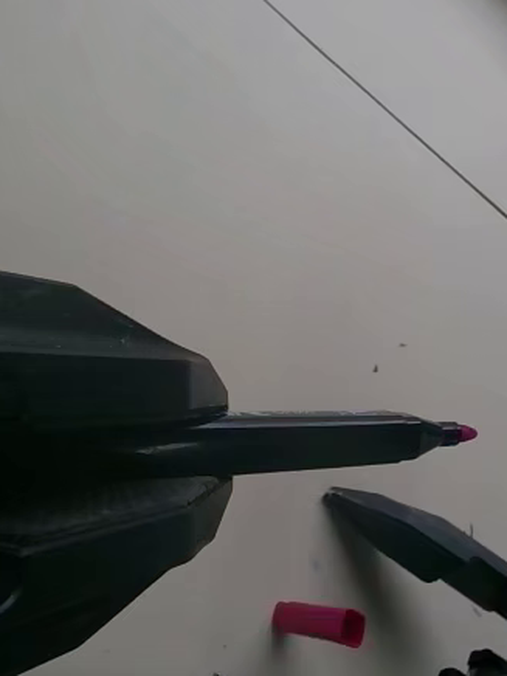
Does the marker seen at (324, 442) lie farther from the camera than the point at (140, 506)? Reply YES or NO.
YES

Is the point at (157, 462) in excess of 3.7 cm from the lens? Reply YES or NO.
YES

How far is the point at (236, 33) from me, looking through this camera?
22.4 cm

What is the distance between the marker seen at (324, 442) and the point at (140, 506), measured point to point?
3.5 cm

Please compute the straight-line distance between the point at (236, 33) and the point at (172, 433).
18.6 cm

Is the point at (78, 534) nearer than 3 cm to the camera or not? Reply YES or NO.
NO

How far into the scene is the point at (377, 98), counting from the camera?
26.0 cm

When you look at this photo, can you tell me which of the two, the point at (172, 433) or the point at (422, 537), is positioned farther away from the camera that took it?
The point at (422, 537)

